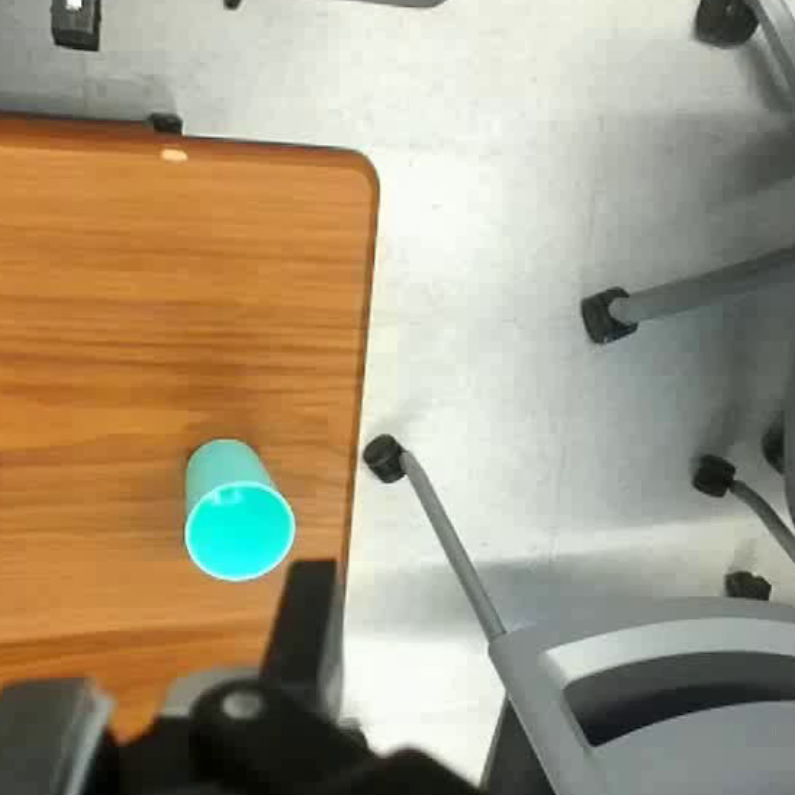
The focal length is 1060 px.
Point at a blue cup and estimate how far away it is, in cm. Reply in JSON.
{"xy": [241, 521], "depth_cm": 46.6}
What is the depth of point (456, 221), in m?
1.27
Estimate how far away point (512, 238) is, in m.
1.29
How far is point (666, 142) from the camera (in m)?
1.30
